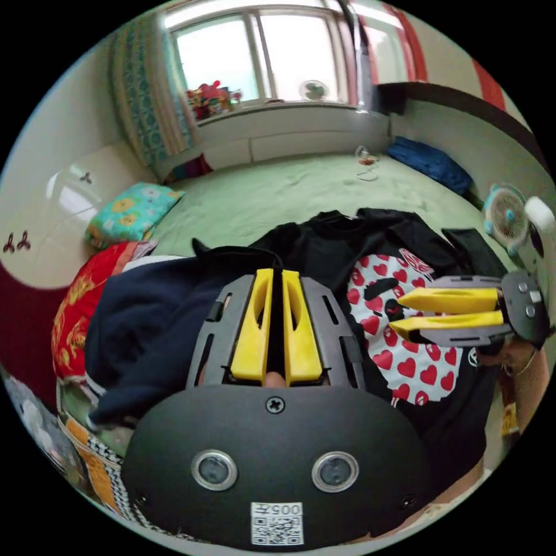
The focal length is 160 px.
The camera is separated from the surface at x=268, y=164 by 39.0 inches.
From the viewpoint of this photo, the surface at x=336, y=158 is 37.3 inches away.
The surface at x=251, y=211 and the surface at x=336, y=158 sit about 34.3 inches from each other.
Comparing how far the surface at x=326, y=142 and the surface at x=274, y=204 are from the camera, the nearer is the surface at x=274, y=204.
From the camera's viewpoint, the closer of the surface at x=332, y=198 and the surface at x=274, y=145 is the surface at x=332, y=198.
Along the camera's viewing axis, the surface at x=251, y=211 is 22.5 inches out.
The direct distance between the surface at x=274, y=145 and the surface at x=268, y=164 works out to 9.8 inches.
